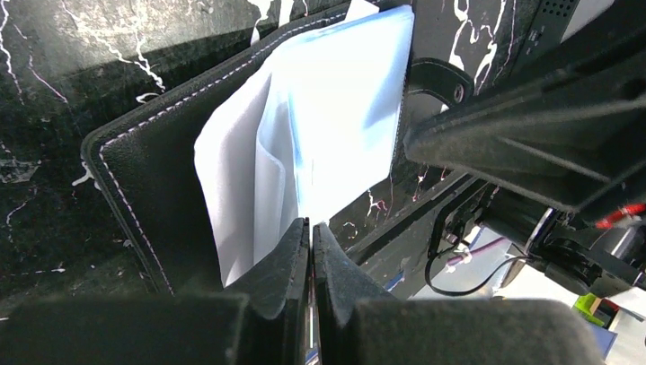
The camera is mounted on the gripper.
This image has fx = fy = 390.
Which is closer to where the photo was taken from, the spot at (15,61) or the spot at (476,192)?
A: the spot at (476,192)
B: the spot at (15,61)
B
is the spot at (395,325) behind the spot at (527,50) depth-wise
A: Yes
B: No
B
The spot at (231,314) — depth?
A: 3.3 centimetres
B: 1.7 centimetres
A
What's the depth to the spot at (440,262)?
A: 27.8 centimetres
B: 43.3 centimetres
B
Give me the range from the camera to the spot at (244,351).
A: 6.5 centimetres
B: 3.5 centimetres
B
